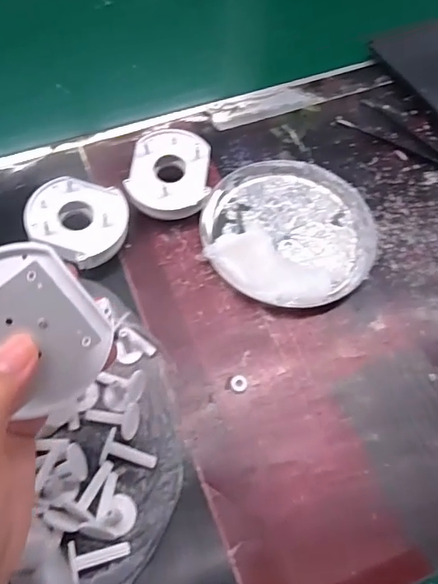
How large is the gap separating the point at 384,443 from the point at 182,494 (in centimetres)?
12.6

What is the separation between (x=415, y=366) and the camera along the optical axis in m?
0.35

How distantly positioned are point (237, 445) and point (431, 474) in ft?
0.38

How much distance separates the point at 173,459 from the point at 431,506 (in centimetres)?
15.0

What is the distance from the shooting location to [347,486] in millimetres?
312

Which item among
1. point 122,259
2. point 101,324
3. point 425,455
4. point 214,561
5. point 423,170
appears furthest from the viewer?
point 423,170

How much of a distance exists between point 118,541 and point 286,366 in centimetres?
14.2

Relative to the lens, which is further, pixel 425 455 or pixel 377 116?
pixel 377 116

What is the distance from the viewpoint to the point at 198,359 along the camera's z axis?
0.34 m

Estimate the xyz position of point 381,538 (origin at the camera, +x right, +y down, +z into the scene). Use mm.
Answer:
(89, 133, 302)

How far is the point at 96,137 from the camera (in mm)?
420

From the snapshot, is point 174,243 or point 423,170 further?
point 423,170

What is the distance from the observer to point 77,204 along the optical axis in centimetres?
34.8

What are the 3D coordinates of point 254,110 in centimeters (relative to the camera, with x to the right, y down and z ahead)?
(3.4, -17.3, 44.7)

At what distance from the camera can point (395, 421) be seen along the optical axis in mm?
330

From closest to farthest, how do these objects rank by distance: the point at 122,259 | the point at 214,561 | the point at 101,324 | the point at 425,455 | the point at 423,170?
the point at 101,324
the point at 214,561
the point at 425,455
the point at 122,259
the point at 423,170

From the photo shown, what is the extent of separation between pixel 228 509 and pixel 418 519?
0.352 feet

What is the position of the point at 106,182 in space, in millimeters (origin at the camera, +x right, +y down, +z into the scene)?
(-96, -94, 404)

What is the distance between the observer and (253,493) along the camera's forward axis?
307 mm

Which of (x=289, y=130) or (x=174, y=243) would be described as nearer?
(x=174, y=243)

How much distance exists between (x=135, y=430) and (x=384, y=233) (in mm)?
235

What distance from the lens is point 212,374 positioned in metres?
0.34

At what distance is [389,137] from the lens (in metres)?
0.43
